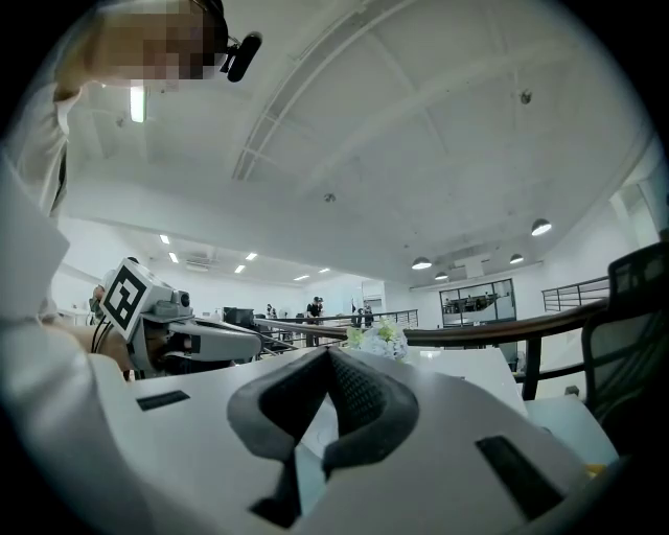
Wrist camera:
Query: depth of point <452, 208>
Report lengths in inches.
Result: I'd say 137.3 in.
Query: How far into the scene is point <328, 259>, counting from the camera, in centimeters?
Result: That's 359.4 cm.
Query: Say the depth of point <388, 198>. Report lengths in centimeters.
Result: About 337.2 cm.
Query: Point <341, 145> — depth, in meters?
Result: I'd estimate 2.128 m.
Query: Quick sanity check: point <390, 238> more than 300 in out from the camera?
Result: No
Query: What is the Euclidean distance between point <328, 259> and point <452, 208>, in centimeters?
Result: My estimate is 353.6 cm.
